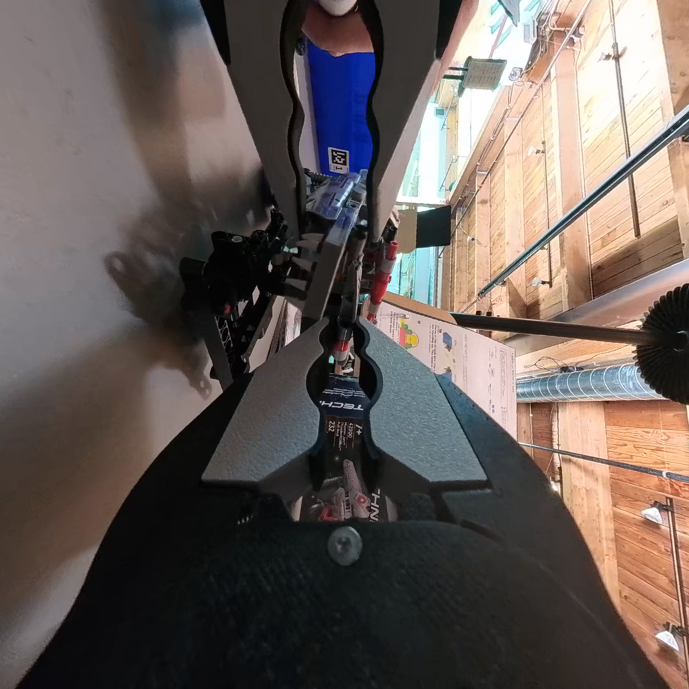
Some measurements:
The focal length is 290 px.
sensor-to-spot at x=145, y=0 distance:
0.09 m
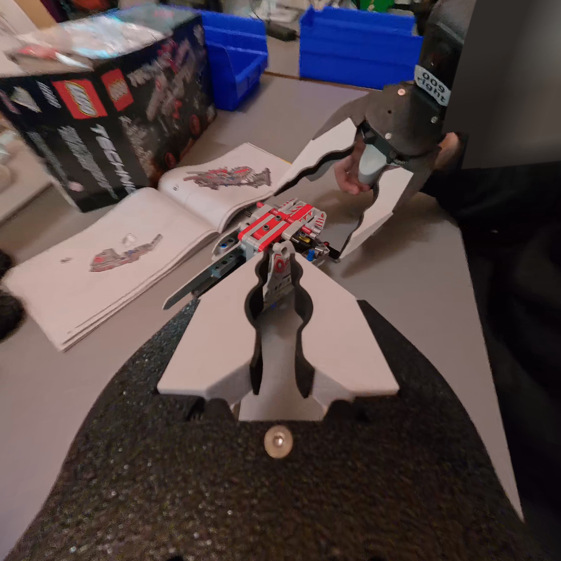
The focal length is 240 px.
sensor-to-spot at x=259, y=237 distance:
0.18 m
